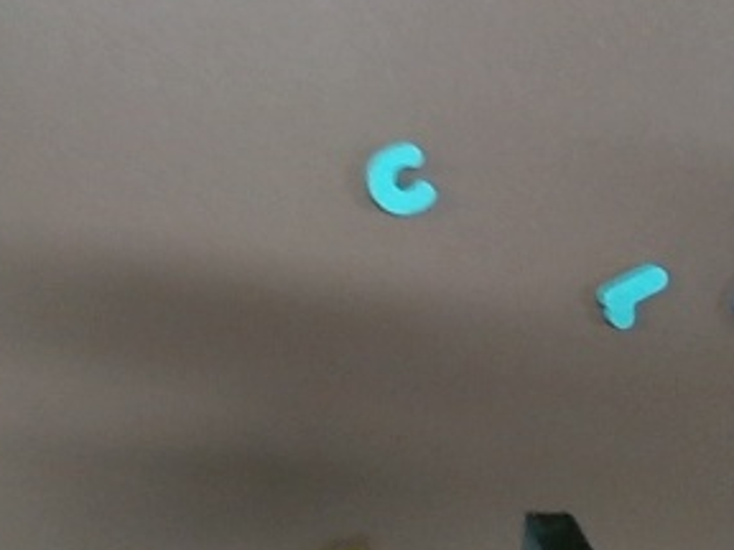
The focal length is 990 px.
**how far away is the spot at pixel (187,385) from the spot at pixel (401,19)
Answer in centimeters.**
About 15.2 cm.

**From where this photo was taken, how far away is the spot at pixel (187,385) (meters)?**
About 0.360 m.

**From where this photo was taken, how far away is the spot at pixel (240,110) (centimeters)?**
About 34.3 cm.

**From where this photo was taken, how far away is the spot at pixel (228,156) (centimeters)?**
About 34.6 cm.

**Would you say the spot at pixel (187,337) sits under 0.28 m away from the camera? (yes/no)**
No.

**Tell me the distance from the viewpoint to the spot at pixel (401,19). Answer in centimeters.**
About 34.6 cm.

